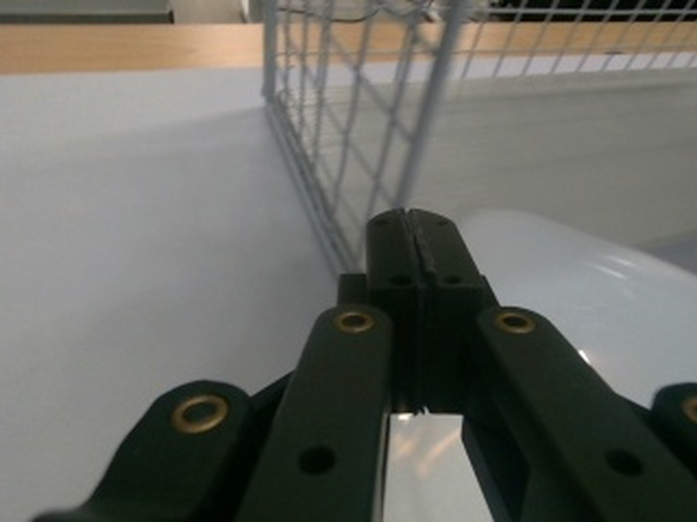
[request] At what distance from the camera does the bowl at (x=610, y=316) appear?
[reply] 218 mm.
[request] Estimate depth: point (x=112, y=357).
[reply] 173 mm.
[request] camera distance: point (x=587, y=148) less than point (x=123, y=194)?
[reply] Nope.
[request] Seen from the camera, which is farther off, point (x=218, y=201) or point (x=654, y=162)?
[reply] Point (x=654, y=162).
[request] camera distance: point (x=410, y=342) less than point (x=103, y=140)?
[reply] Yep.
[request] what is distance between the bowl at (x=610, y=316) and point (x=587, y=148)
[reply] 115 mm.
